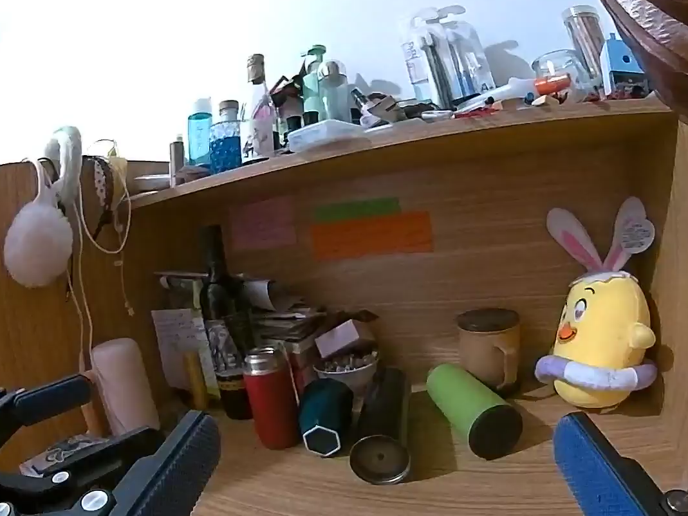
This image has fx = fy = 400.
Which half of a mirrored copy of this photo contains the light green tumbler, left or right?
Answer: left
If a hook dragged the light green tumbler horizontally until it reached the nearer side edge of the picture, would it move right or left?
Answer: right
